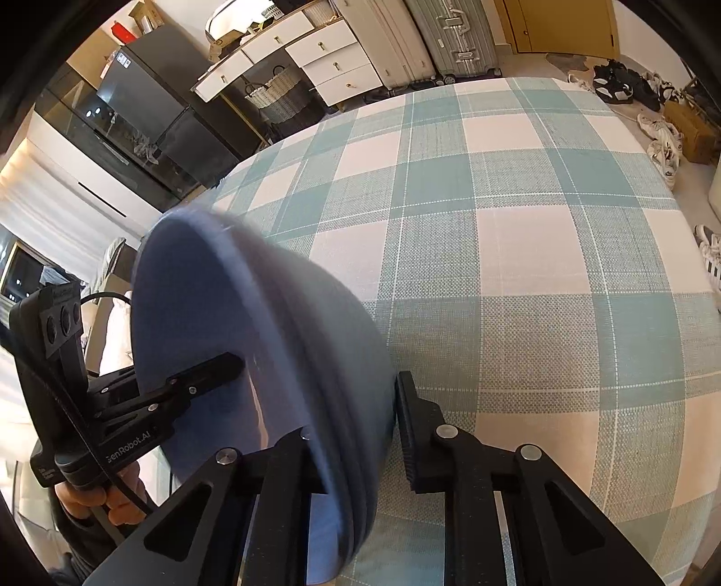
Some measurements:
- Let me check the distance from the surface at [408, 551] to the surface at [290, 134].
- They're about 2120 mm apart.
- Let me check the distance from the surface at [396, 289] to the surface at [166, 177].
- They're about 2898 mm apart.
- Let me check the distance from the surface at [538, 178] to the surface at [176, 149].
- They're about 2467 mm apart.
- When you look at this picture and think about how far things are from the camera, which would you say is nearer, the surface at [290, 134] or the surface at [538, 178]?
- The surface at [538, 178] is closer to the camera.
